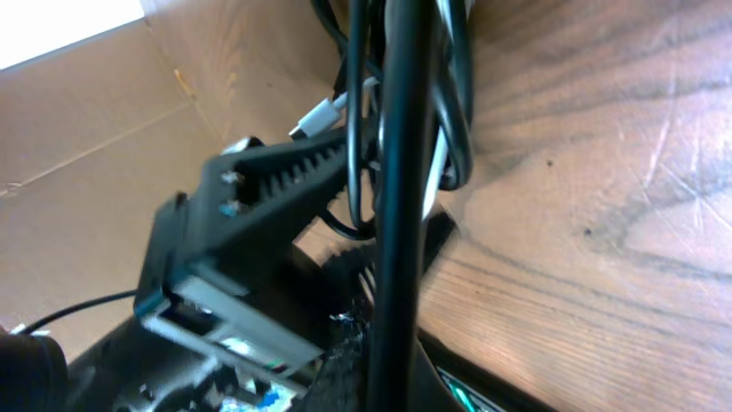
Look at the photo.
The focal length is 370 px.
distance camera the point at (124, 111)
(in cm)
83.9 centimetres
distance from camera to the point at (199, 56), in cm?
58.9 centimetres
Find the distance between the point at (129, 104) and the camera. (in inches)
33.2 inches
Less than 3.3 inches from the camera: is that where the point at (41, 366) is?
no
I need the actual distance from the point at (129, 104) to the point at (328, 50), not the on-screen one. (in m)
0.804 metres
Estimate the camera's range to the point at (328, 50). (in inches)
9.4 inches
